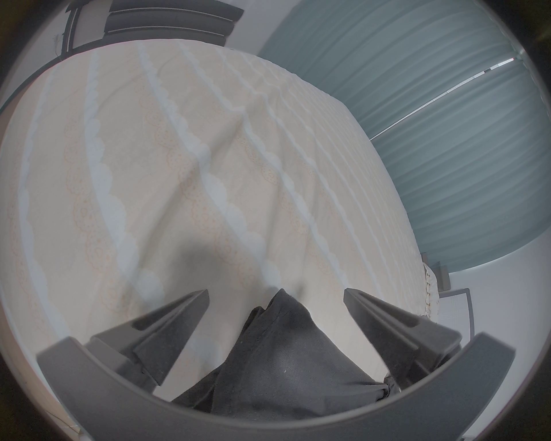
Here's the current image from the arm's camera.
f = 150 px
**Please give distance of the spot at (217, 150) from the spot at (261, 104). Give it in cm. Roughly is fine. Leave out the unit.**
14

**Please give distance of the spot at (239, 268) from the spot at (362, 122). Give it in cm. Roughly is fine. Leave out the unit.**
156

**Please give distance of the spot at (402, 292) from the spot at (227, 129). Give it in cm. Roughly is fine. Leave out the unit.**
58

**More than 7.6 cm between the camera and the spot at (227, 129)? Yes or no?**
yes

